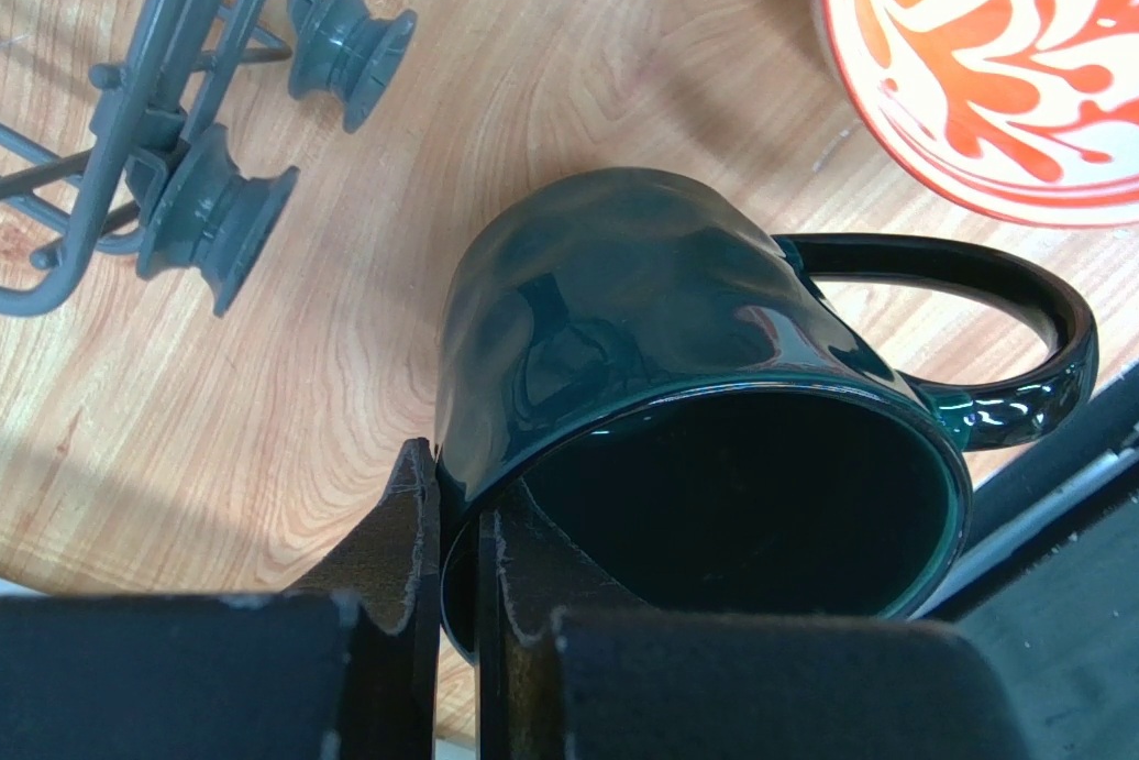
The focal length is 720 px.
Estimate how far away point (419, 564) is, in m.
0.083
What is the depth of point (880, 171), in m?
0.189
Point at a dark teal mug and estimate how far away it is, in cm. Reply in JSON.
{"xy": [670, 395], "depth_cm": 9.7}
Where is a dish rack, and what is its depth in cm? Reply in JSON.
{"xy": [200, 213], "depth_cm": 11.3}
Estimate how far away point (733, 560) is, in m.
0.155
